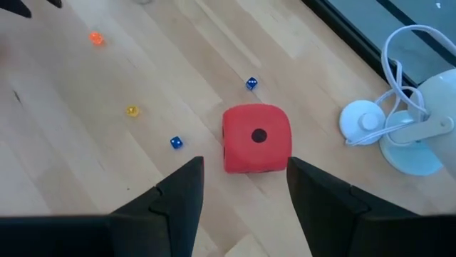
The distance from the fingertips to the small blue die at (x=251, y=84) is 11 inches.
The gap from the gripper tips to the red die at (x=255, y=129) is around 7 inches.
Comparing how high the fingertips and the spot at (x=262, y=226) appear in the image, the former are higher.
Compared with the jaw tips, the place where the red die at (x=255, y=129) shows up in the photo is higher.
